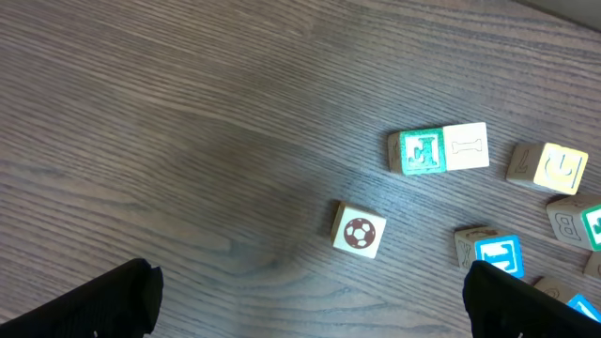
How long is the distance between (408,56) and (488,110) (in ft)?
0.250

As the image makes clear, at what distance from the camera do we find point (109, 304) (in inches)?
3.11

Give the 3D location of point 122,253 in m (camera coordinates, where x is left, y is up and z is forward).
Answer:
(0.145, -0.068, 0.246)

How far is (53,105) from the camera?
24.5 centimetres

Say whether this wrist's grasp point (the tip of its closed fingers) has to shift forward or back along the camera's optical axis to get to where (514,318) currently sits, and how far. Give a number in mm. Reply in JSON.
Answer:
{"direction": "back", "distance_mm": 27}

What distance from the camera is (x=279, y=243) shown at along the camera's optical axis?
0.244 metres

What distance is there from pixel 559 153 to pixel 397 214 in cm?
11.5

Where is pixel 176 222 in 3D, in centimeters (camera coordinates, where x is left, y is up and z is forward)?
(10.1, -4.2, 24.5)

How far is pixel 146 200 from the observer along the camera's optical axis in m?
0.245

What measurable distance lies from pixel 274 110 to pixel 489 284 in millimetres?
194

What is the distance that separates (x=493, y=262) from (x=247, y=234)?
0.179m

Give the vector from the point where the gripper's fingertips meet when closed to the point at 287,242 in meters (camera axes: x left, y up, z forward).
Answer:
(0.010, -0.024, 0.148)

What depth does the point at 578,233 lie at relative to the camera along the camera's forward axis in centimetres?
21.5

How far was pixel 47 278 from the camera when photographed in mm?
248

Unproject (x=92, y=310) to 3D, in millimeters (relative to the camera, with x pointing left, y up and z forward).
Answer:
(51, -34, 73)

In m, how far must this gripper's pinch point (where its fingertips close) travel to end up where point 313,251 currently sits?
0.151

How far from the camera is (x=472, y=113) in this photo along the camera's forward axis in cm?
23.8

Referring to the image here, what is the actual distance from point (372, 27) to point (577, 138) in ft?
0.601

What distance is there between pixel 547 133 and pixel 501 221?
0.077 m

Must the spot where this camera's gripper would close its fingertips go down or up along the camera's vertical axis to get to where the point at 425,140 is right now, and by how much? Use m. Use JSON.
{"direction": "up", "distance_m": 0.054}

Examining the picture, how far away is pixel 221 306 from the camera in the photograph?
246 millimetres

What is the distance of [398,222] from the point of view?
241mm
